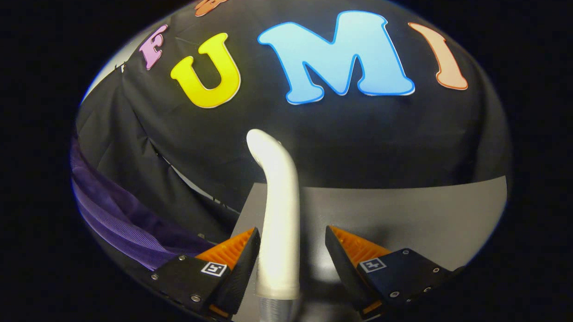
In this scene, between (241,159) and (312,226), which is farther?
(241,159)

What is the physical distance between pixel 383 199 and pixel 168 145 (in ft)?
3.270

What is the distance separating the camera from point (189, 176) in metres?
0.820

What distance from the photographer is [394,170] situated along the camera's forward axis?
0.488 m

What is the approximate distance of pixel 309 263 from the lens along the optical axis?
0.148 metres

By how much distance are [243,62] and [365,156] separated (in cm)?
53.8

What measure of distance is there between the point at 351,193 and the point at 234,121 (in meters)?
0.490

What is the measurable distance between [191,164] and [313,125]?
743 millimetres

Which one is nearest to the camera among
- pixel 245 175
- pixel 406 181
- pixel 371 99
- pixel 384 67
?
pixel 384 67

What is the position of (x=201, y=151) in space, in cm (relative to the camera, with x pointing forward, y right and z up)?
(68.3, -42.8, 5.8)

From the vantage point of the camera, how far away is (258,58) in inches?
13.09

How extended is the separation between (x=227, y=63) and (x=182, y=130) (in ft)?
1.474

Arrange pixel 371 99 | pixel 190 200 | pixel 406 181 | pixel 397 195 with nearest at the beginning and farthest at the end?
pixel 397 195 → pixel 371 99 → pixel 406 181 → pixel 190 200

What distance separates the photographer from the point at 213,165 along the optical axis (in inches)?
29.06

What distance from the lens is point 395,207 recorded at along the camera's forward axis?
0.499 ft

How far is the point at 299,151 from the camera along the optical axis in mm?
558

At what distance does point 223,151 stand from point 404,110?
0.715 m

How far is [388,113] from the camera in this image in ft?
1.138

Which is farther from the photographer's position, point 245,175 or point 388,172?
point 245,175

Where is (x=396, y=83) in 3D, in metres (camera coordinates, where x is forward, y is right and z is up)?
(0.270, 0.287, 0.240)

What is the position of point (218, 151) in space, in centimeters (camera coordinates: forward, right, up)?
(65.8, -31.4, 5.0)

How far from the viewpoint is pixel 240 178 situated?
76.2cm

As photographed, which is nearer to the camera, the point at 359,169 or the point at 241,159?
the point at 359,169
